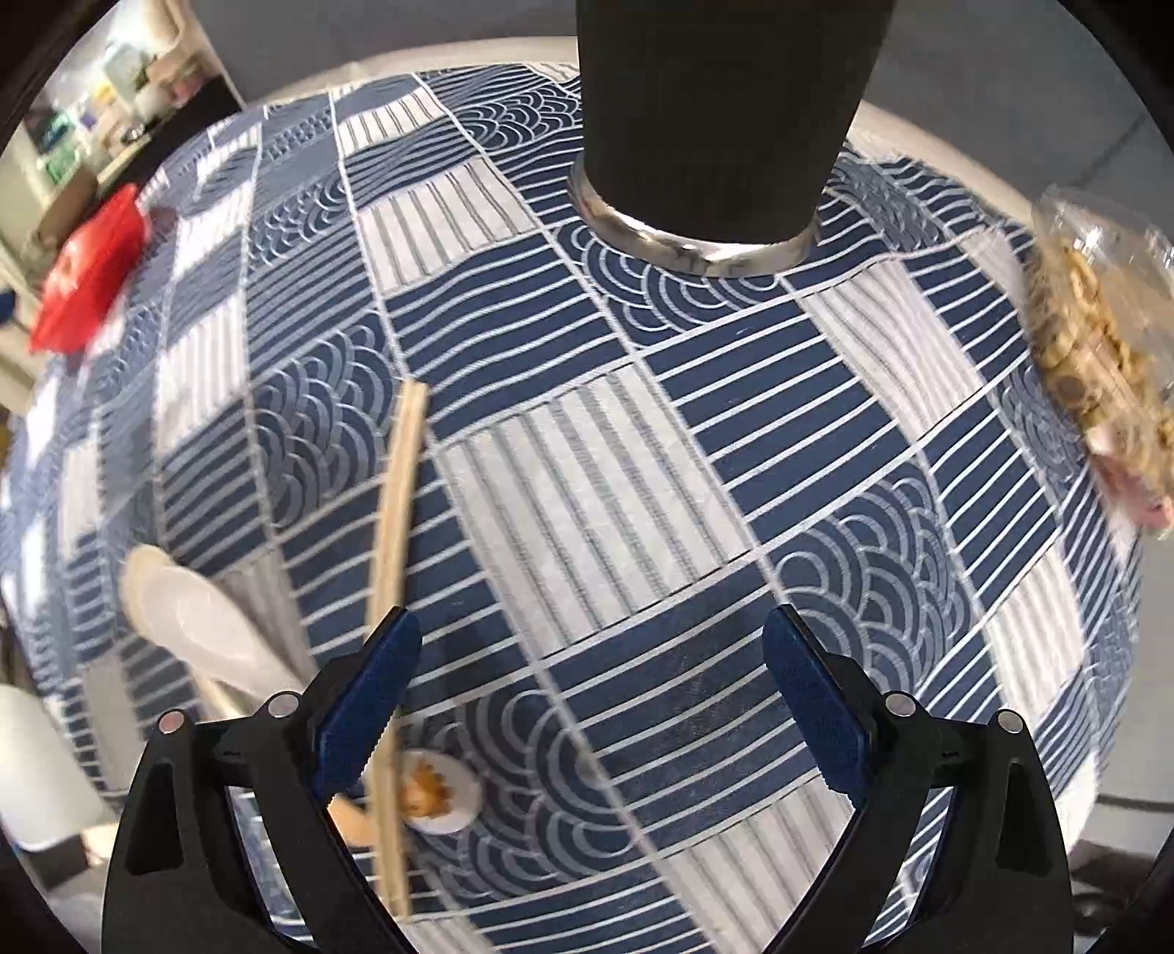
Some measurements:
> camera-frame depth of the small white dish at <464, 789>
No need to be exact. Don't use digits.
One hundred twelve millimetres.
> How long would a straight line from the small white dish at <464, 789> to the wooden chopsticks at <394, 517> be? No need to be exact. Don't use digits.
Eighty-eight millimetres.
